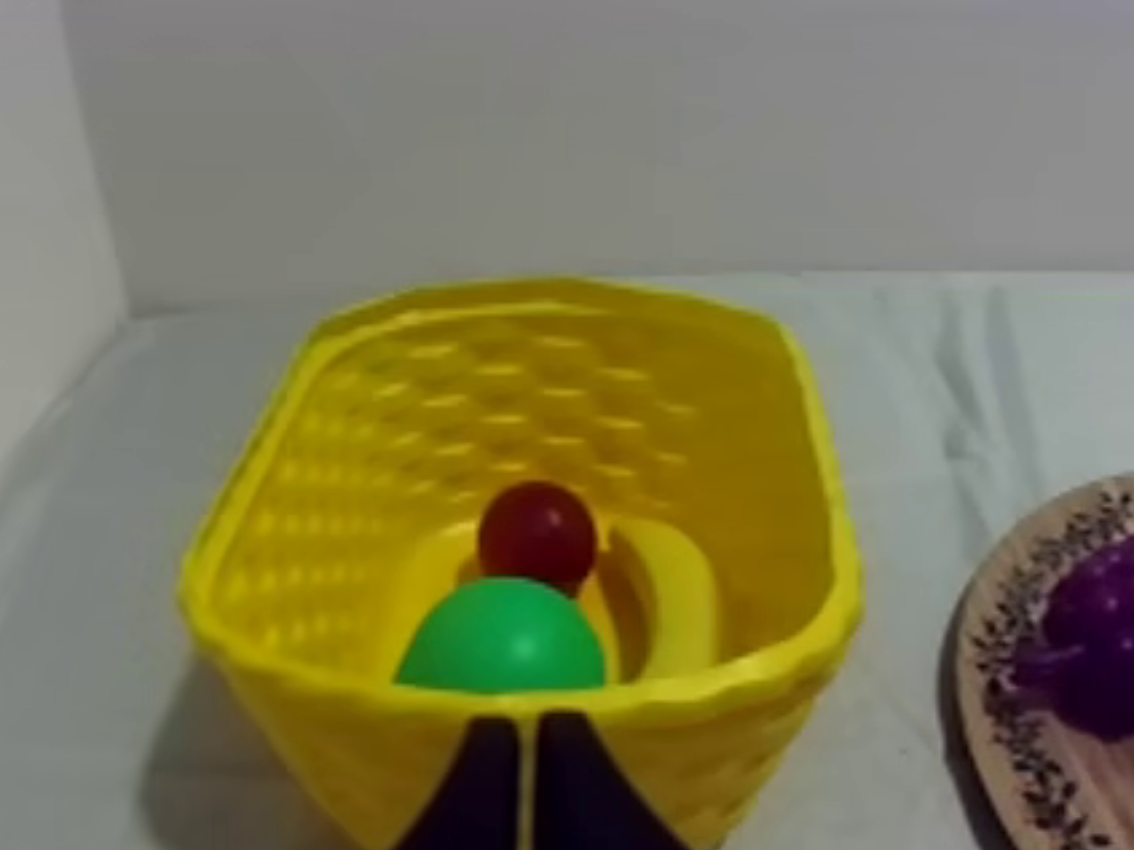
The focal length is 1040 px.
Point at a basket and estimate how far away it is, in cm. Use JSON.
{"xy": [298, 483], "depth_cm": 36.8}
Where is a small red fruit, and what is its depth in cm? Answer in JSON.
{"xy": [540, 526], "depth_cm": 39.6}
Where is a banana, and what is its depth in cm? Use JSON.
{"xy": [674, 596], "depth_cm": 38.7}
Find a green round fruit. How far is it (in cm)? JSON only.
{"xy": [499, 644], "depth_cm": 29.5}
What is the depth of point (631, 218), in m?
0.647
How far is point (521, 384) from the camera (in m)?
0.436
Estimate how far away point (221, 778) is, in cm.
36.8
